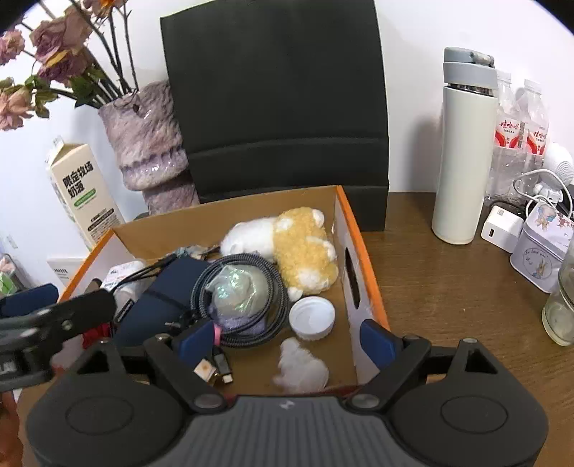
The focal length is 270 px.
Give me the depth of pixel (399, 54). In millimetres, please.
273 mm
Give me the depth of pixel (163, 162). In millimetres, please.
336 mm
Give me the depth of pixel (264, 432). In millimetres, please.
46 mm
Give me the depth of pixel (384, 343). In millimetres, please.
105 mm
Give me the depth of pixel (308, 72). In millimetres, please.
235 mm
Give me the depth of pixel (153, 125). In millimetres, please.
303 mm
